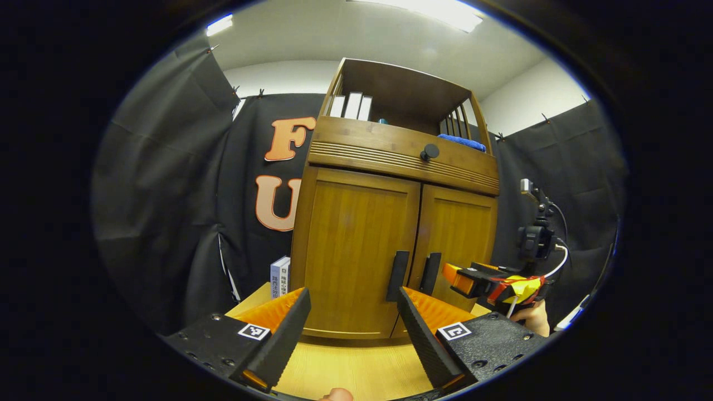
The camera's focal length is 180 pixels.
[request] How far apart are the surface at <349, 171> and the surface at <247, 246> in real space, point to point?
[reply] ~85.1 cm
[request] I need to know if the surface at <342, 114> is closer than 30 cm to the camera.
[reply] No
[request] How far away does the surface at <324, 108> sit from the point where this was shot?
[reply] I'd say 43.3 cm.
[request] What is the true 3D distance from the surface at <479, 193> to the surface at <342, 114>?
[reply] approx 51.4 cm
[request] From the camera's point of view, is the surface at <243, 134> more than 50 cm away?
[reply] Yes
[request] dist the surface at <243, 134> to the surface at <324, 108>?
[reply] ~73.2 cm
